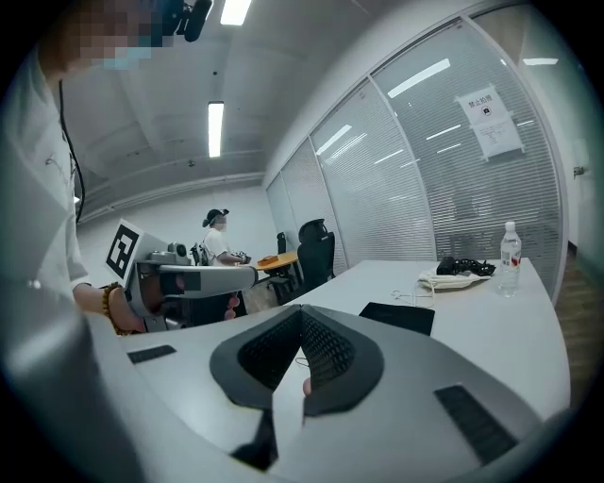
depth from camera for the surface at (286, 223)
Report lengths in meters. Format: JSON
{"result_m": 3.12}
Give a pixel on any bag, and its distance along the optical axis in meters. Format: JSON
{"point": [398, 316], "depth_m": 0.37}
